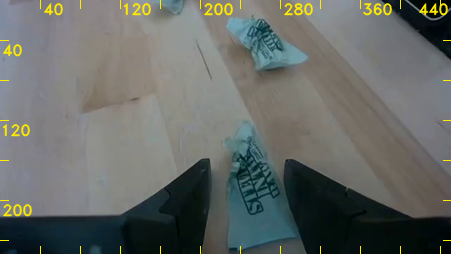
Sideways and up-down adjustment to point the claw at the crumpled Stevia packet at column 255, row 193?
right 0.002 m, down 0.004 m
